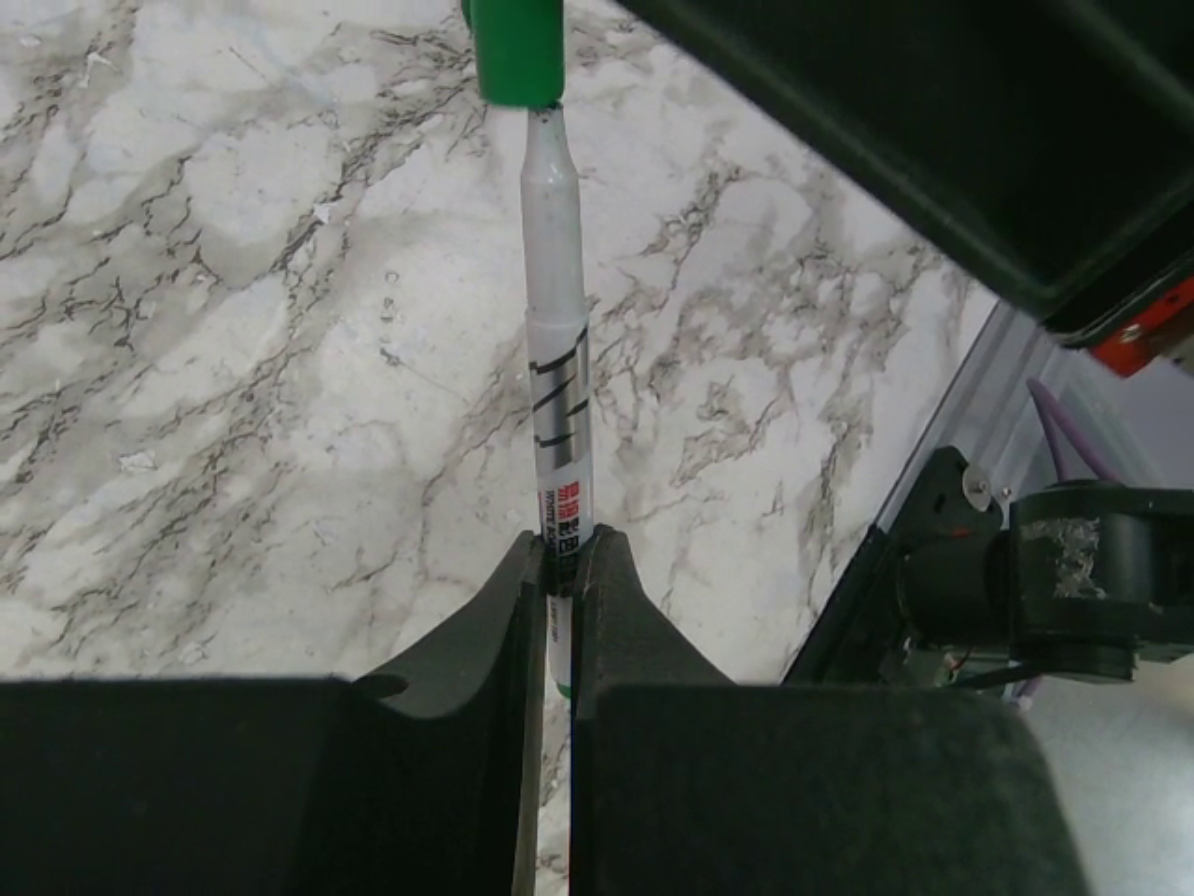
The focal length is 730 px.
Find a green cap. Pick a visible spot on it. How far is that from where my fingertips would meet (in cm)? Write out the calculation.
Where the fingertips would meet: at (568, 549), depth ≈ 14.9 cm
Green cap: at (515, 32), depth ≈ 8.7 cm
Ahead = object depth − fingertip depth = 8.7 − 14.9 = -6.2 cm
Right of the fingertips ≈ -0.3 cm
Down from the fingertips ≈ -6.9 cm
Distance = √(ahead² + right² + down²) = √((-6.2)² + (-0.3)² + (-6.9)²) = 9.3 cm
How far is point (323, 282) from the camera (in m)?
0.29
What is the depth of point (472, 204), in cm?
33.6
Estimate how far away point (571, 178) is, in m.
0.10
